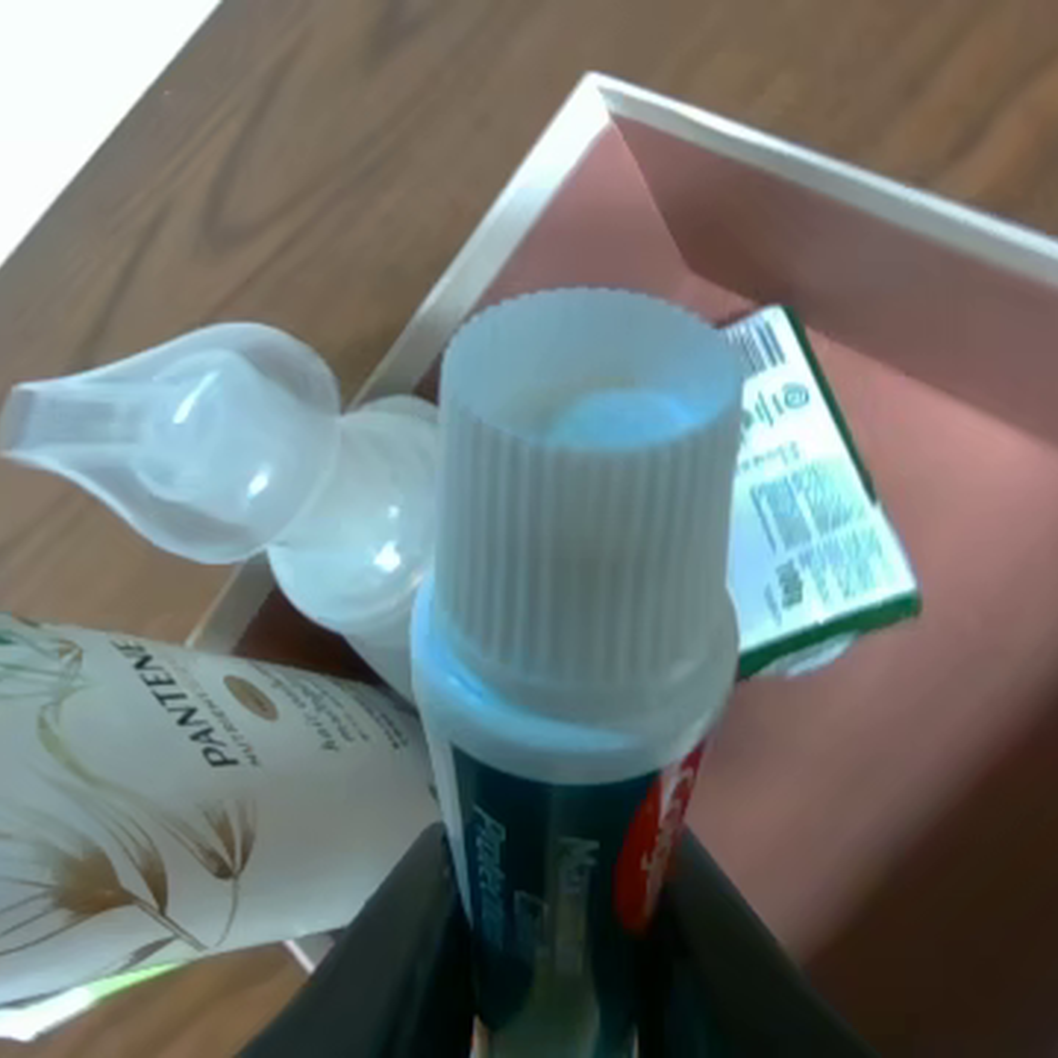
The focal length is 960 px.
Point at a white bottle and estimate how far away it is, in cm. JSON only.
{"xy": [198, 430], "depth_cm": 13.4}
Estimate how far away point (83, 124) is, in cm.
43.2
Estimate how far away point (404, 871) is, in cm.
8.4
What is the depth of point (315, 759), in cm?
16.2
